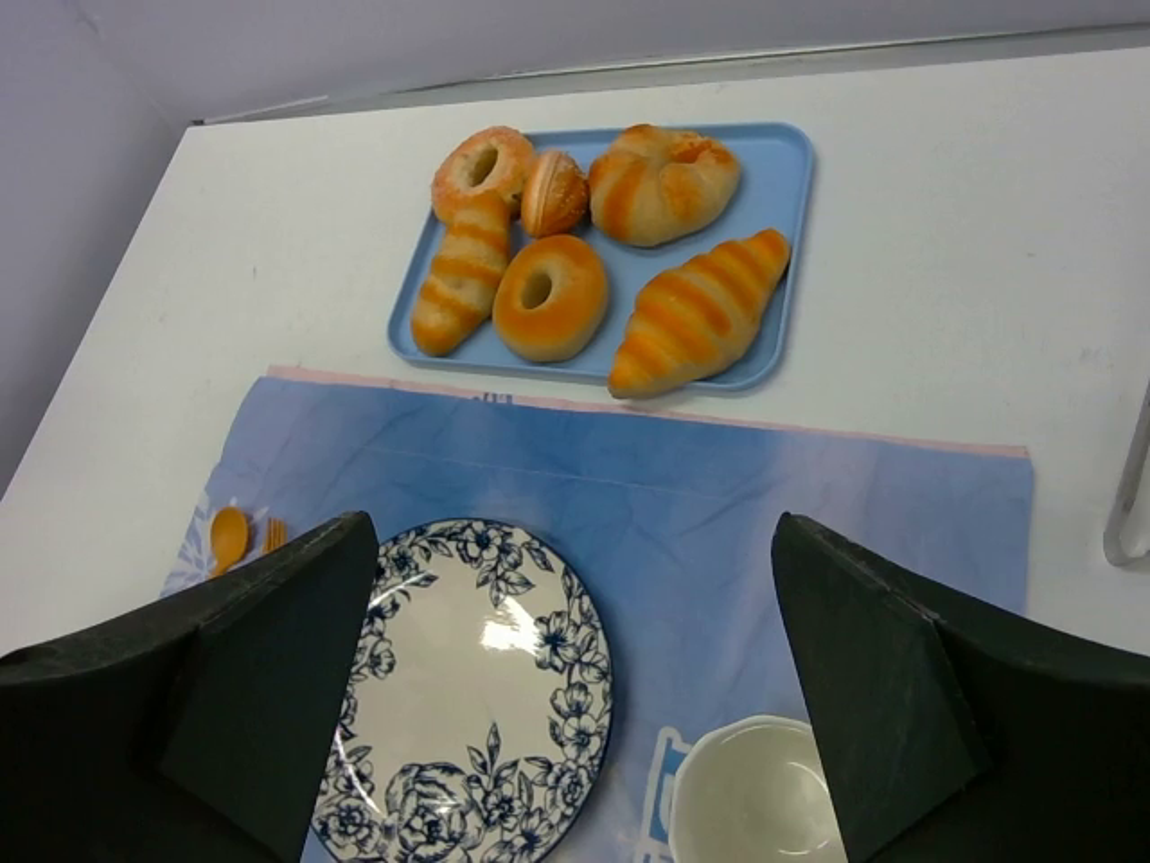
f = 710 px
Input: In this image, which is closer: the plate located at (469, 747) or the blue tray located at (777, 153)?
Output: The plate.
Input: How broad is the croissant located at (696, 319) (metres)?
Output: 0.070 metres.
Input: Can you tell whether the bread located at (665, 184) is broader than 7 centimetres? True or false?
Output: True.
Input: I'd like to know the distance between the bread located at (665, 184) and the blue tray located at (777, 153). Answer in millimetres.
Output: 99 millimetres.
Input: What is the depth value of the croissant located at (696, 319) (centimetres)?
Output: 43.1 centimetres.
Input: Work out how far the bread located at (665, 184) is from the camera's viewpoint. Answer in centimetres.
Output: 49.1 centimetres.
